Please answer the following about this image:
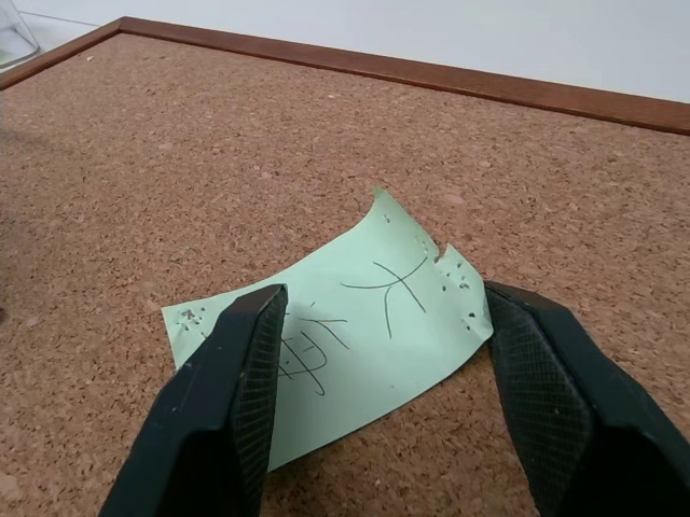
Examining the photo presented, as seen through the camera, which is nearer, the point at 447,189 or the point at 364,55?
the point at 447,189

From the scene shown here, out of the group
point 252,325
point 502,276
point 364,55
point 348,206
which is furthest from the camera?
point 364,55

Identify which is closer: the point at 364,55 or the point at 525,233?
the point at 525,233

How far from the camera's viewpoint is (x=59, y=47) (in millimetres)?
259

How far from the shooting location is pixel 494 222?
0.405 feet

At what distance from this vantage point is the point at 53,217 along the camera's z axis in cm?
15.0

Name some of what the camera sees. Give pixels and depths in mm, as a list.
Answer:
- green note (356, 324): 109 mm

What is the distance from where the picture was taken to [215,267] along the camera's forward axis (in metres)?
0.12

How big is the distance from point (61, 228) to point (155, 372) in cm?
7.6

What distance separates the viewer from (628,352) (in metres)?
0.09

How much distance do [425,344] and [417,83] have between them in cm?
12.5

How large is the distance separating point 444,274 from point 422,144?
60 mm

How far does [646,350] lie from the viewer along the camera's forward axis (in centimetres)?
9.3

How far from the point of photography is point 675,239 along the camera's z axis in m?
0.11

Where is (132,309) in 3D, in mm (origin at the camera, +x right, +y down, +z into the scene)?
(-58, 14, 118)

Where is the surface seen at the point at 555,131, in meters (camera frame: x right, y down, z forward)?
(0.076, -0.045, 0.149)

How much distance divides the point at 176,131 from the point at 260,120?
37 mm

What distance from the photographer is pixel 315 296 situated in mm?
118
